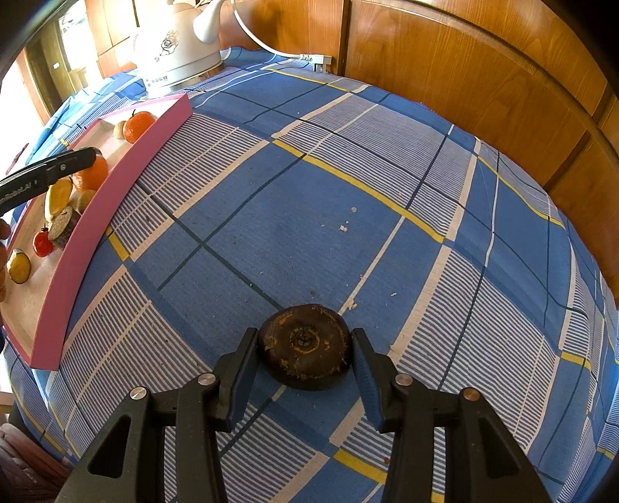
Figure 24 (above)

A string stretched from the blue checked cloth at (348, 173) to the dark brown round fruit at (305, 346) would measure 136mm.
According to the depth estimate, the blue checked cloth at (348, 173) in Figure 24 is 175mm from the camera.
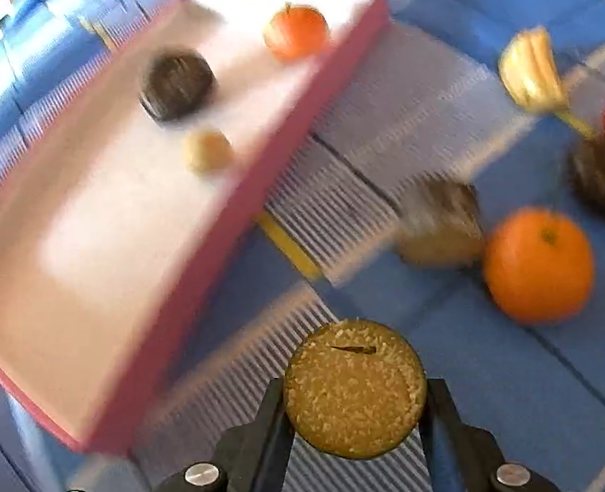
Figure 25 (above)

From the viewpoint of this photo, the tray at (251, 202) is 195mm away.
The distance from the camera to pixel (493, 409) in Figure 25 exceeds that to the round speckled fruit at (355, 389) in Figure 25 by 38mm.
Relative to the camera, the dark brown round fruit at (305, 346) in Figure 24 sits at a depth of 105mm.
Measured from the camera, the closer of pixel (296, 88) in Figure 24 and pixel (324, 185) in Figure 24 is pixel (324, 185) in Figure 24.
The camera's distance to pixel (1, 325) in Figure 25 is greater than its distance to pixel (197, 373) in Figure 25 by 49mm.
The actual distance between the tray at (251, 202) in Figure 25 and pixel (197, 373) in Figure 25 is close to 77mm.
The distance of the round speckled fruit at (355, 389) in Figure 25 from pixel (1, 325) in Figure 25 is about 232mm.
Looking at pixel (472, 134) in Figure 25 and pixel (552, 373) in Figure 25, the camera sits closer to pixel (552, 373) in Figure 25.
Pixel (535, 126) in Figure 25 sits 196mm from the camera.
